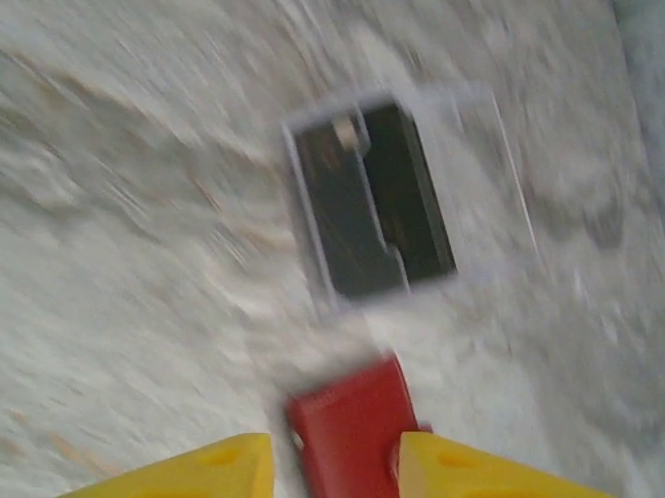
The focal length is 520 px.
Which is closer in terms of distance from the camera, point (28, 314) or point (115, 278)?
point (28, 314)

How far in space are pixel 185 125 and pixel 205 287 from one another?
75 millimetres

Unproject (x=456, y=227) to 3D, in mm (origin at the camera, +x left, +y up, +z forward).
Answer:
(-86, 15, 363)

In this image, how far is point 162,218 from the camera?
0.220 meters

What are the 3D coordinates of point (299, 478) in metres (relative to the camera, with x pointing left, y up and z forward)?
(0.015, -0.106, 0.236)

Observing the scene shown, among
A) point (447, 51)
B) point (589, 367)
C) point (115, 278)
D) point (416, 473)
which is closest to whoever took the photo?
point (416, 473)

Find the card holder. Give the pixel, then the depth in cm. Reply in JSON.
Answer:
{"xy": [349, 464], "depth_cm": 24.1}

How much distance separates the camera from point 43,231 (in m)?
0.188

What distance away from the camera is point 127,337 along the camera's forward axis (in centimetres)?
19.9

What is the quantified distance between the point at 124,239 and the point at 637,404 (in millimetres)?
507

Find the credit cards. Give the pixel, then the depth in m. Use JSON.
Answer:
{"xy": [369, 198], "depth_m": 0.255}

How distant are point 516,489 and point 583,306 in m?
0.449

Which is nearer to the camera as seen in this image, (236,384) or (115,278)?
(115,278)

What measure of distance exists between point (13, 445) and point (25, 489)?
0.015 meters

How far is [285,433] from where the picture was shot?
0.775 ft

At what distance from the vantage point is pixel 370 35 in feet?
1.138

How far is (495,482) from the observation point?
69 mm

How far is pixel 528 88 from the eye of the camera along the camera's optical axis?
0.494 meters

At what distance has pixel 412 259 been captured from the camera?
0.826ft
